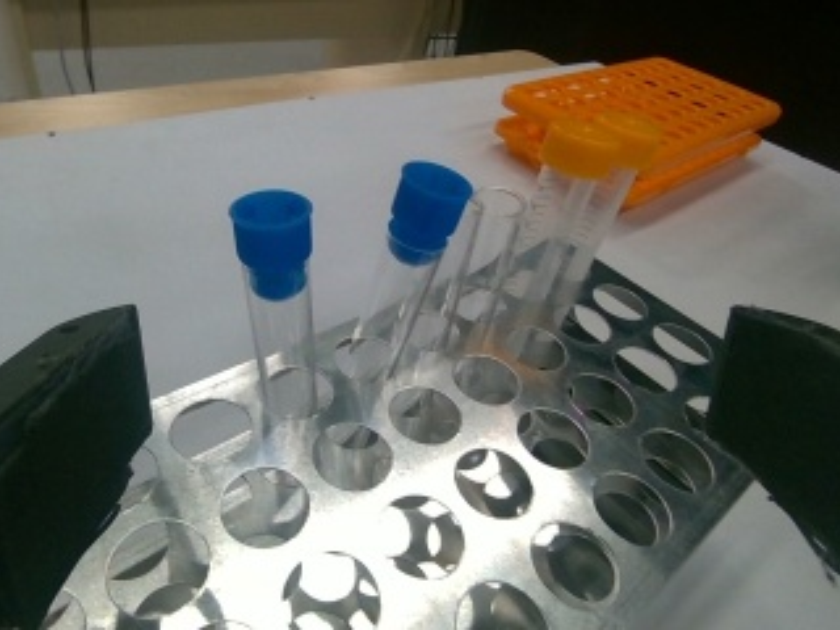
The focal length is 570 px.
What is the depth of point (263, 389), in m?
0.143
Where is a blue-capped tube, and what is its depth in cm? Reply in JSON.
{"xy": [269, 213], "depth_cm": 11.3}
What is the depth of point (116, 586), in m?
0.106
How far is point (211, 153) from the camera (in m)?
0.379
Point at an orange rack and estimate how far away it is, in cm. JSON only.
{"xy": [710, 114], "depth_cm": 44.4}
